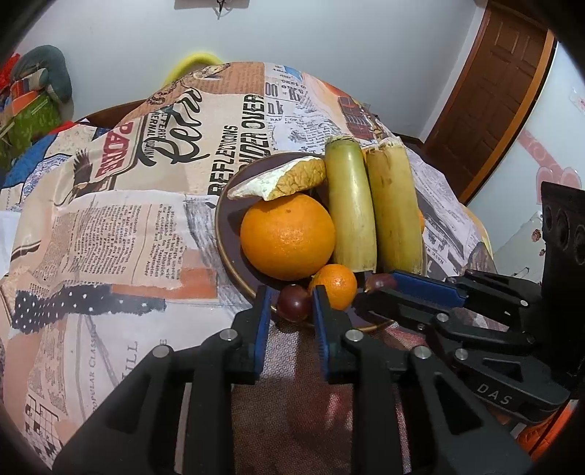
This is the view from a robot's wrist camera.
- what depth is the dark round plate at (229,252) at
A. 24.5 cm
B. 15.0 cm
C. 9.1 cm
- B
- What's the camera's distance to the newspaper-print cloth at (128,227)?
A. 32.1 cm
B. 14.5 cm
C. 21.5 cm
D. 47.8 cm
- B
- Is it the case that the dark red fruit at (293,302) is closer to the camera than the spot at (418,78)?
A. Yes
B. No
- A
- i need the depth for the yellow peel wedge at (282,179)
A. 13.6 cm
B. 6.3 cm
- A
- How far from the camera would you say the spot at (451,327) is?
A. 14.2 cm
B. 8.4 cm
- B
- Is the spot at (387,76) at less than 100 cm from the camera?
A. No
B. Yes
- A
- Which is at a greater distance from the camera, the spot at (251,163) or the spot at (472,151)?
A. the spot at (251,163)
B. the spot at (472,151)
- B
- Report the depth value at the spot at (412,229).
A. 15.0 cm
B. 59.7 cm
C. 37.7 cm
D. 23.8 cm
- A
